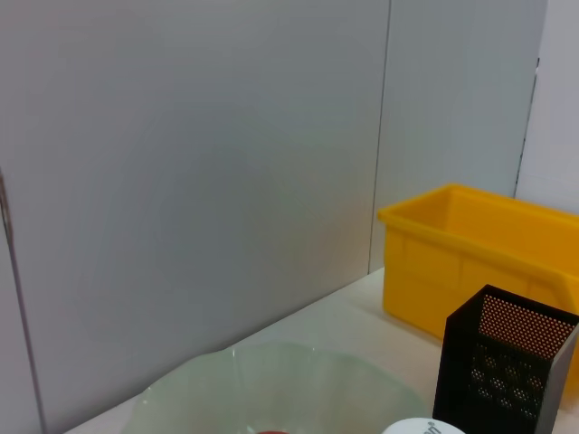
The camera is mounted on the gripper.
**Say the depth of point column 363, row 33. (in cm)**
About 56.5 cm

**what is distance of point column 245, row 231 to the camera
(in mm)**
About 523 mm

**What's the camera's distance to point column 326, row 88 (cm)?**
About 54.7 cm

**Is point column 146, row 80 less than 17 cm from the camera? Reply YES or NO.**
NO

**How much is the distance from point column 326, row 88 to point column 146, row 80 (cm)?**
About 20.1 cm

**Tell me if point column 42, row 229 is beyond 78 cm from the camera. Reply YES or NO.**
NO

